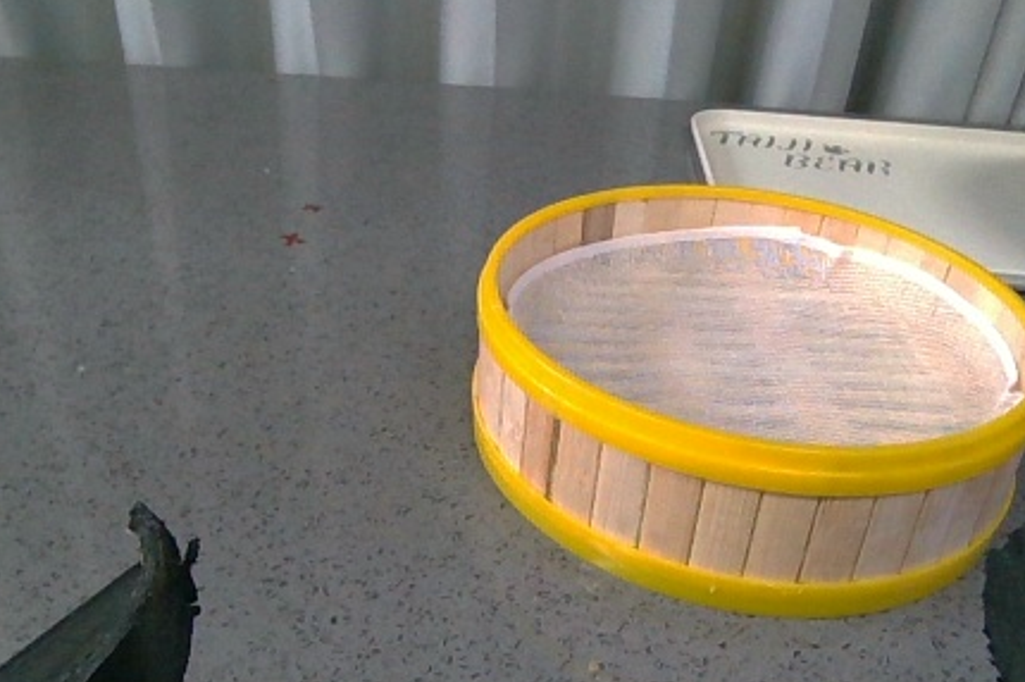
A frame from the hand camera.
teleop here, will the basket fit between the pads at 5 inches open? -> No
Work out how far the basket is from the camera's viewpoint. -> 11.7 inches
